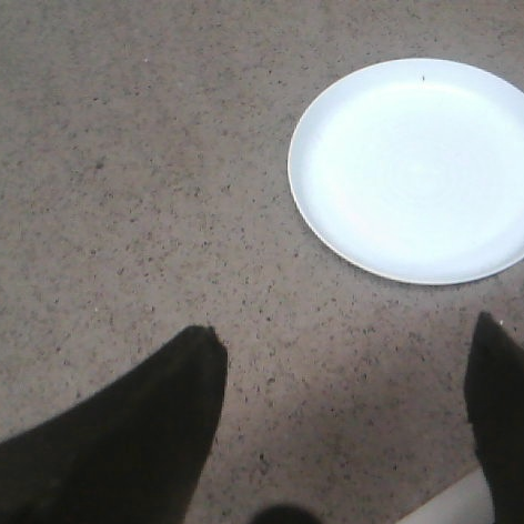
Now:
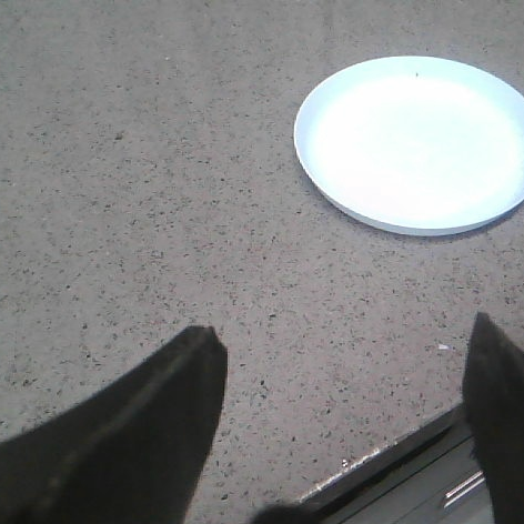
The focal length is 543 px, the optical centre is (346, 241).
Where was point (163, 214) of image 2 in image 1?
[152, 261]
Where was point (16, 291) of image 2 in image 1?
[6, 356]
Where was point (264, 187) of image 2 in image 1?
[258, 224]
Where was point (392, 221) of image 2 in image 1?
[395, 268]
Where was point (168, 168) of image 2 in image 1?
[154, 203]
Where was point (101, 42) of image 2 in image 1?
[74, 40]
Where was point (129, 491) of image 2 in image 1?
on the gripper
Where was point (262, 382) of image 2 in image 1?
[261, 456]
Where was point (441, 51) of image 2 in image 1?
[450, 41]
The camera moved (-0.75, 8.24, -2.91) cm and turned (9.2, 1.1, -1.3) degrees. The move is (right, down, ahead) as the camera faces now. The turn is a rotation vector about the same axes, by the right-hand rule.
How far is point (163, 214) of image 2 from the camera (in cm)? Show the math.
Same point in image 1: (152, 261)
Lens distortion: small
Corrected for the turn = (152, 261) rotated by (-9.2, -1.1, 1.3) degrees = (135, 345)
Shift in y = 345 - 214 = 131 px
Pixels from centre = 345 - 241 = 104 px
Depth = (focal length * move down - pixels from centre * move ahead) / shift = (543 * 8.24 - 104 * (-2.91)) / 131 = (4474.32 - (-302.64)) / 131 = 4776.96 / 131 = 36.5 cm
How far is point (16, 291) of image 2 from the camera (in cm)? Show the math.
Same point in image 1: (6, 356)
Lens distortion: small
Corrected for the turn = (6, 356) rotated by (-9.2, -1.1, 1.3) degrees = (-29, 445)
Shift in y = 445 - 291 = 154 px
Pixels from centre = 445 - 241 = 204 px
Depth = (focal length * move down - pixels from centre * move ahead) / shift = (543 * 8.24 - 204 * (-2.91)) / 154 = (4474.32 - (-593.64)) / 154 = 5067.96 / 154 = 32.9 cm
